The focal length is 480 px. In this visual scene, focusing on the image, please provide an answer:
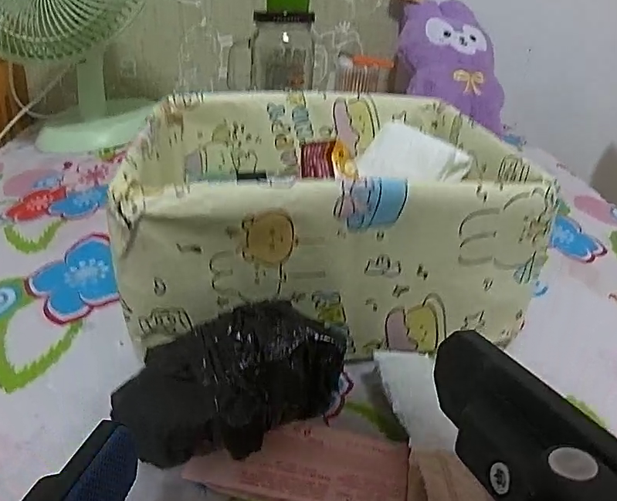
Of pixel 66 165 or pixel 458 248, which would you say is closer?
pixel 458 248

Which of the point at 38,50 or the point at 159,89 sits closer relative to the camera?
the point at 38,50

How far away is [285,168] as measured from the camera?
12.54 inches

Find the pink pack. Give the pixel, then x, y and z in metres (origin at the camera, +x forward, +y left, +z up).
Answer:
(317, 472), at (0.168, -0.003, -0.084)

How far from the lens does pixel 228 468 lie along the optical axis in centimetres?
16.8

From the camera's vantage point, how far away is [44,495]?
0.073 m

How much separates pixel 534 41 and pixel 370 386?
70.3 cm

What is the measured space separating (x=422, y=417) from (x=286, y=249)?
8.6 centimetres

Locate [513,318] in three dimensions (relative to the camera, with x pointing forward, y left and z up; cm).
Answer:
(23.0, -10.6, -3.4)

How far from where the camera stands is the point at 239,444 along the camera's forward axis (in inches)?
6.25

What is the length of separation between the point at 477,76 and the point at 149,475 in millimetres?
577

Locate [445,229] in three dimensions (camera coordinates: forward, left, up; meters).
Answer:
(0.190, -0.056, 0.009)

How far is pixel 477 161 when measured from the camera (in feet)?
0.850

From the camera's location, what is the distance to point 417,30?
1.905 ft

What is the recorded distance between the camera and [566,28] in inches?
26.02

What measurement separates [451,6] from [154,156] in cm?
56.1

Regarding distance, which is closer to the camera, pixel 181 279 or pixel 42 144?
pixel 181 279

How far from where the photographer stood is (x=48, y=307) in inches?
10.20
